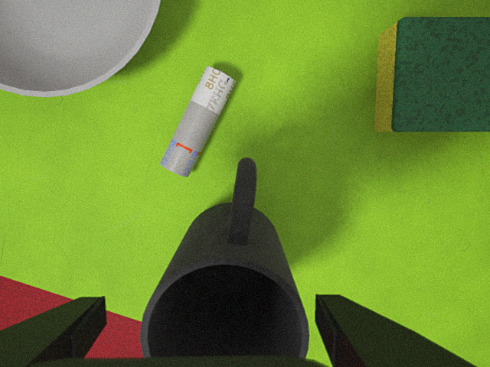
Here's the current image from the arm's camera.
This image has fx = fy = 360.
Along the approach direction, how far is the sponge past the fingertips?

92 millimeters

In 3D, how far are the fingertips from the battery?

127 millimeters

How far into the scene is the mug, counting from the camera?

259 millimeters

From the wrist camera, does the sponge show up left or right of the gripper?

right

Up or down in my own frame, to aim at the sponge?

up

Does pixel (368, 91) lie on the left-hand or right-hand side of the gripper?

right

